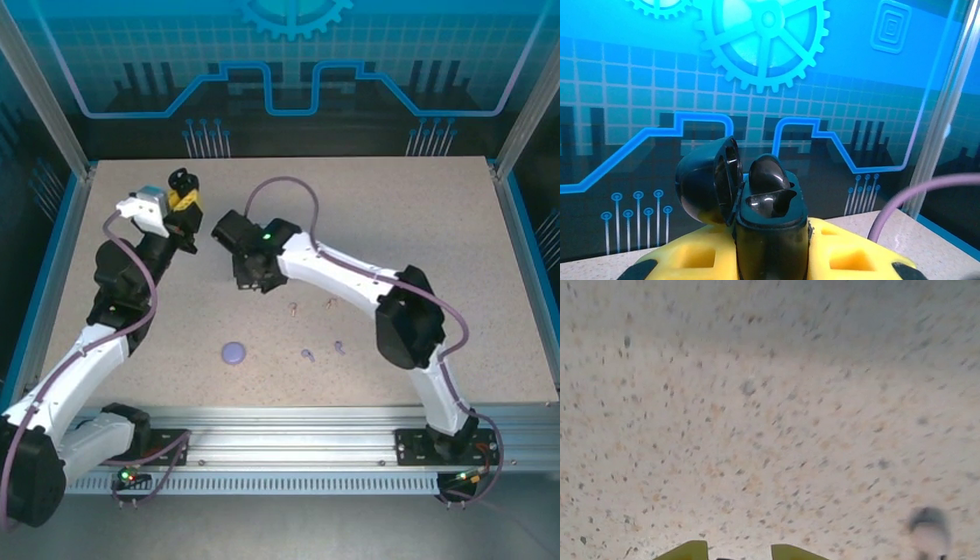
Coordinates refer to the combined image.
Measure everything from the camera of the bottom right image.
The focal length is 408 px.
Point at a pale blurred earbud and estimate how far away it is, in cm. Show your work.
Pixel: (927, 533)
Edge pixels: (911, 546), (950, 542)
Size in pixels = sqrt((950 - 911)^2 + (546 - 542)^2) = 39 px
True size: about 1.7 cm
Depth = focal length * true size / size in pixels = 408 * 1.7 / 39 = 17.8 cm
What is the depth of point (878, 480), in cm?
19.0
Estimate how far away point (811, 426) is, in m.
0.192
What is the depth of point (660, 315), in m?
0.198
